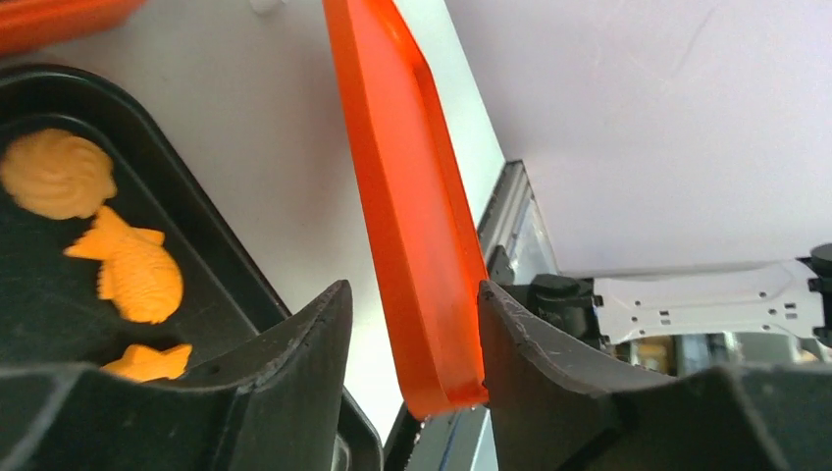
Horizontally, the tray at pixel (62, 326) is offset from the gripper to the left.
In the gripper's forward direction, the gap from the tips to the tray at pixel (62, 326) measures 1 centimeter.
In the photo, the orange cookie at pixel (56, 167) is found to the left of the gripper.
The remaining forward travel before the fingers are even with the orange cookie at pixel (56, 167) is 6 centimeters.
